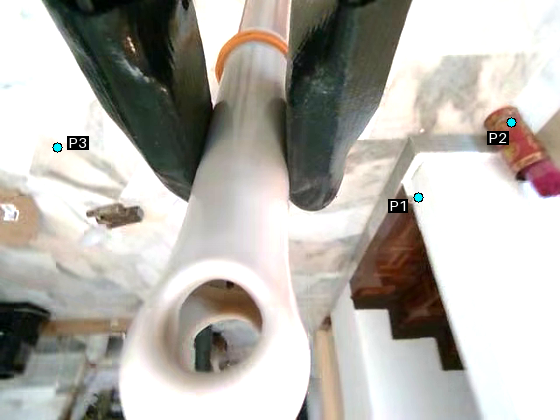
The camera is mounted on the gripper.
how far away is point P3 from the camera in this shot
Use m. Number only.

1.103

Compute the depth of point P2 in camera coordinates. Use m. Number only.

1.039

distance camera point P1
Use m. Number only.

1.113

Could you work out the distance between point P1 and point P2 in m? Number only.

0.334

